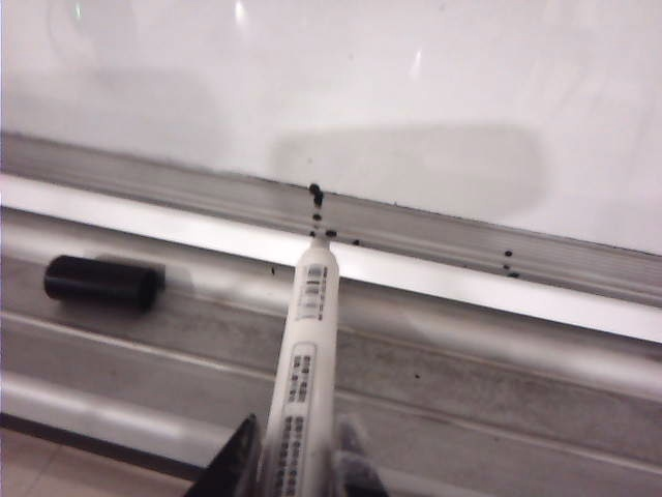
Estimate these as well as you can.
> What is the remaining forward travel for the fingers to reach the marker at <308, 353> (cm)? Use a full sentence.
Ignoring sideways offset, the marker at <308, 353> is ahead of the fingertips along the tool axis by 2.7 centimetres.
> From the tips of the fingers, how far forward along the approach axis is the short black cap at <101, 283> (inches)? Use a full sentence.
Counting only the direction the gripper points, the short black cap at <101, 283> is ahead of the jaw tips by 2.5 inches.
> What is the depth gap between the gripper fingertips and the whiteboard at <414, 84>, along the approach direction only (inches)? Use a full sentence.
The axial distance from the jaws to the whiteboard at <414, 84> is 2.6 inches.
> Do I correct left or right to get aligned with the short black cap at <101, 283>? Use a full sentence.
Compared with the jaws, the short black cap at <101, 283> is off to the left.
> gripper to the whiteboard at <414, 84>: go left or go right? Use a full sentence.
To center on the whiteboard at <414, 84>, the arm must translate right.
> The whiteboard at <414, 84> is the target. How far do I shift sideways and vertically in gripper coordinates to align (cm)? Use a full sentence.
The gripper should go 2.8 centimetres to the right and 5.3 centimetres up.
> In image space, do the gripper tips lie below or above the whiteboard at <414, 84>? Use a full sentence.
In the photo, the gripper tips are below the whiteboard at <414, 84>.
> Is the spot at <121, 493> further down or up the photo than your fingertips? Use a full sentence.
In the photo, the spot at <121, 493> appears further down.
